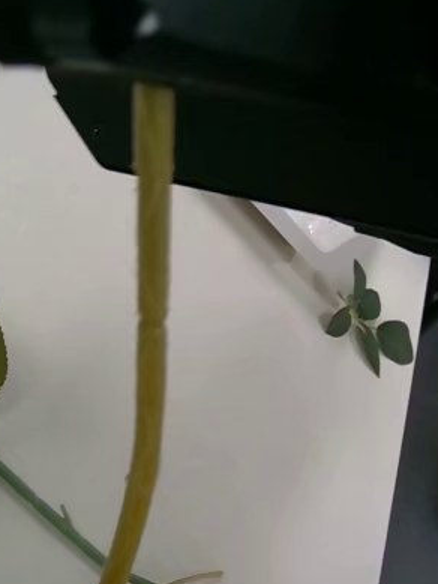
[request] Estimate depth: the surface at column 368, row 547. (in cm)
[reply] 47.1 cm
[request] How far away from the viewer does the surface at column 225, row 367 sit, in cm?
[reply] 46.0 cm
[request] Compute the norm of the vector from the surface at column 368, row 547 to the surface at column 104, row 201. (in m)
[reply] 0.350 m
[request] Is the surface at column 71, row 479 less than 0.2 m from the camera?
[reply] No
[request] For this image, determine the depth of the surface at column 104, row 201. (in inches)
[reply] 18.1 in
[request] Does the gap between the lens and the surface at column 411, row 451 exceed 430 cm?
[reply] No
